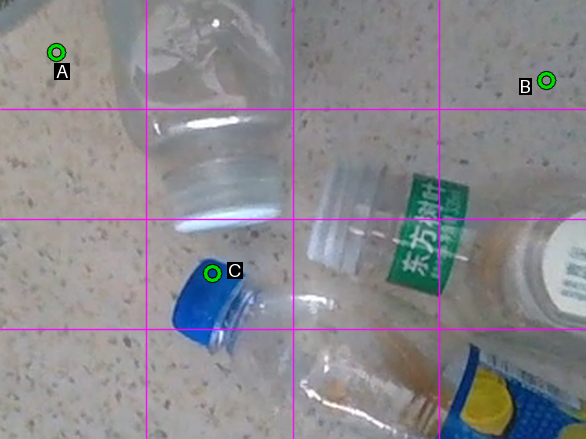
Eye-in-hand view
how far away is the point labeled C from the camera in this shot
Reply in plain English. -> The point labeled C appears at a camera distance of 25.5 centimeters.
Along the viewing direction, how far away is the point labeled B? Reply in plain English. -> The distance from the camera to the point labeled B is 29.6 centimeters.
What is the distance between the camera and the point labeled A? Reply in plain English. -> Measured from the camera, the point labeled A is 30.9 centimeters away.
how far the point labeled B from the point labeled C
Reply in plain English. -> A string stretched from the point labeled B to the point labeled C would measure 15.4 centimeters.
